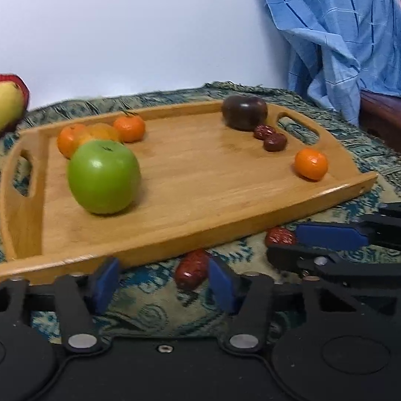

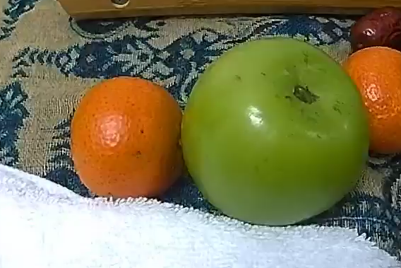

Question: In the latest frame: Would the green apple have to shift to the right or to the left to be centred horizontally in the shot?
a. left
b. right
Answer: a

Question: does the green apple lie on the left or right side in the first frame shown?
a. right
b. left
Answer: b

